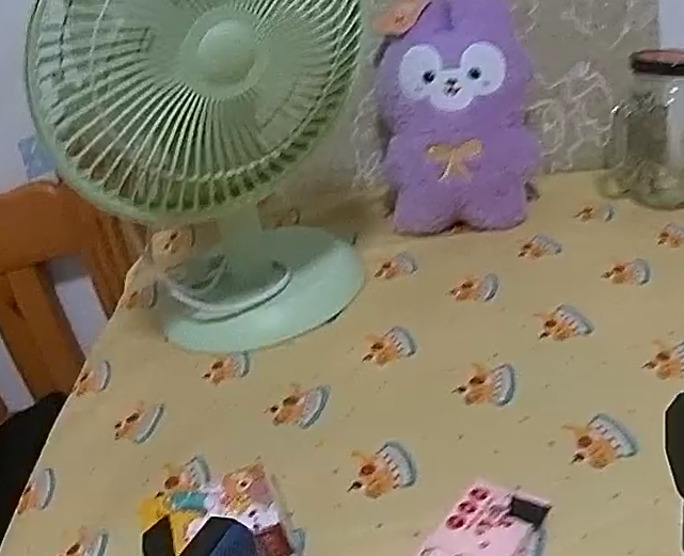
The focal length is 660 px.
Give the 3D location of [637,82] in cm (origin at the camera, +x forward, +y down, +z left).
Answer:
(52.8, -18.1, -25.4)

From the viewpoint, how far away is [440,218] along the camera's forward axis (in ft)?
1.903

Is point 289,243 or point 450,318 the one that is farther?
point 289,243

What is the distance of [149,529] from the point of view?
1.014 ft

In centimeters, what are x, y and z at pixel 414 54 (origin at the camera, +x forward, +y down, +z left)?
(56.4, -19.9, -5.7)

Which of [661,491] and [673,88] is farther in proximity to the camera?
[673,88]

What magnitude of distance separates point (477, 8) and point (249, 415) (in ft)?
1.336

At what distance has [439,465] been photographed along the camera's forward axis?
0.340m

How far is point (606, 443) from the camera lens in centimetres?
32.4

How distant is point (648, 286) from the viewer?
1.469ft

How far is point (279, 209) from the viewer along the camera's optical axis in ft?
2.270

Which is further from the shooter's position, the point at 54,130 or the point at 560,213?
the point at 560,213

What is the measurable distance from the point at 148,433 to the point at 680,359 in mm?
350

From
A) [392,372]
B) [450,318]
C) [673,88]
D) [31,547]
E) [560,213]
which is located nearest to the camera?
[31,547]

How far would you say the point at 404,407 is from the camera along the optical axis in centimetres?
39.0

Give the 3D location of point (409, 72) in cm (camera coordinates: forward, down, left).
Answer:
(56.5, -18.3, -5.3)

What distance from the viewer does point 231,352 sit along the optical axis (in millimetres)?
486

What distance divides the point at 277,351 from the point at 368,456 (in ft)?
0.458

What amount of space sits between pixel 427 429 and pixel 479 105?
0.988 feet

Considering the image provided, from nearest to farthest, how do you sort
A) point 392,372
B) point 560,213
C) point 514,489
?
point 514,489 < point 392,372 < point 560,213

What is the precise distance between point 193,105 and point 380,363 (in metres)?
0.204

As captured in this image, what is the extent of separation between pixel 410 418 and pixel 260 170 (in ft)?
0.592

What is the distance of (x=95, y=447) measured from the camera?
0.419 metres
